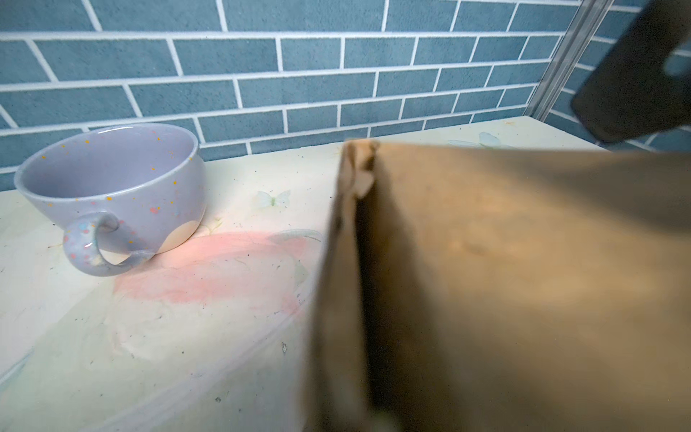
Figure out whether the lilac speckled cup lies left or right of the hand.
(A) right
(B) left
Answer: (B) left
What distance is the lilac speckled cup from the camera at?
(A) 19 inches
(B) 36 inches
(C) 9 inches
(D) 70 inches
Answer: (C) 9 inches
